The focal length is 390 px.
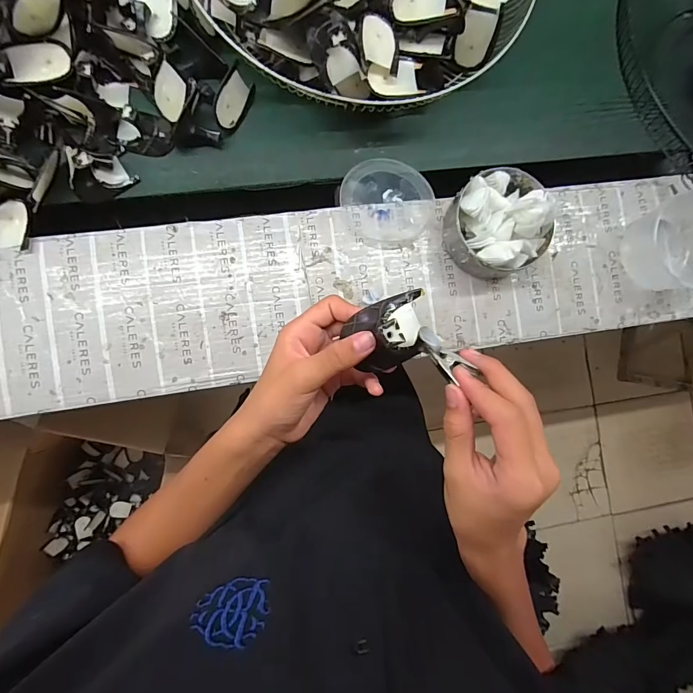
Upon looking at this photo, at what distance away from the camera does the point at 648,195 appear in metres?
0.535

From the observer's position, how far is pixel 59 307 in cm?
43.7

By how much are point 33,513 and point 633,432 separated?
6.543 ft

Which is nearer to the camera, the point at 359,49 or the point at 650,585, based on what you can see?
the point at 359,49

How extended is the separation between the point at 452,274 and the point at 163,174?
379mm

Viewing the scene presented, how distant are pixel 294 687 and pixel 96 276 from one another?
44.2 cm

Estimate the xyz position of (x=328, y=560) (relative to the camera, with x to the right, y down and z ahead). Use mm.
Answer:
(-12, 144, 262)

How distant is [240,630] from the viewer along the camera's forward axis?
0.700 feet

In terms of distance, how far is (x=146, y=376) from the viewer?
446 millimetres

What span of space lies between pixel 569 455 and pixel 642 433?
32.0 cm

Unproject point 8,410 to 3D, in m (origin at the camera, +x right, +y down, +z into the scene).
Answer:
(-0.373, 0.071, 0.429)

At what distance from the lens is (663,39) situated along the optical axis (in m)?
0.547

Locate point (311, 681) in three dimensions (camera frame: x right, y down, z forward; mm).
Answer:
(-17, 161, 186)

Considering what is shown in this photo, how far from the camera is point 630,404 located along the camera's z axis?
1.473 metres

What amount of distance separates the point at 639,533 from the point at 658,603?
235mm

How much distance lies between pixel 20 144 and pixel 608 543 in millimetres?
1913

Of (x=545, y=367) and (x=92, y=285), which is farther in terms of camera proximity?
(x=545, y=367)

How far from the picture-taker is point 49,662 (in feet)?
0.655

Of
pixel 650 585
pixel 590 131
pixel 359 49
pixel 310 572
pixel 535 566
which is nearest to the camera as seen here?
pixel 310 572

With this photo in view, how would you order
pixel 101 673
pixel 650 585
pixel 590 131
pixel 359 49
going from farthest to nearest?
1. pixel 650 585
2. pixel 590 131
3. pixel 359 49
4. pixel 101 673

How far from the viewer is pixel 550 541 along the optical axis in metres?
1.473

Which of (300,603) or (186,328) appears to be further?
(186,328)

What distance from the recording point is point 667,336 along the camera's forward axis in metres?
1.445
